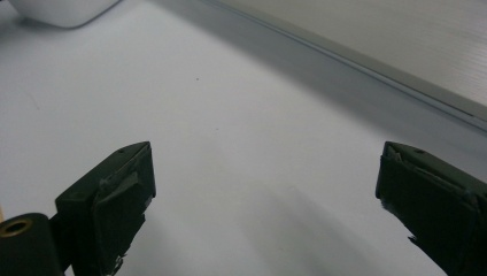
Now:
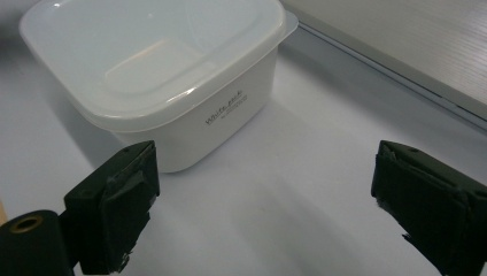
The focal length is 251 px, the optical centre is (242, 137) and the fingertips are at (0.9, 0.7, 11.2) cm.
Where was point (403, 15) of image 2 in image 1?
[418, 29]
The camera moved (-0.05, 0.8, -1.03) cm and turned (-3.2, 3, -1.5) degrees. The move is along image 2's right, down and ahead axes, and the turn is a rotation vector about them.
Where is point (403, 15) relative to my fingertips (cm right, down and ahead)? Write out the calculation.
Same point in image 1: (418, 29)
Lens distortion: small
Without the rotation = (418, 29) rotated by (3.2, -3, 1.5) degrees = (406, 21)
Parallax in y = 21 - 15 = 6 px, too small to triangulate
Estimated depth ~ 20.3 cm
Right of the camera ~ 13.2 cm
Down from the camera ~ -10.0 cm
Offset = (right, down, depth) - fingertips = (13.2, -10.0, 20.3) - (0.9, 0.7, 11.2) = (12.3, -10.7, 9.1) cm
Between the fingers? no
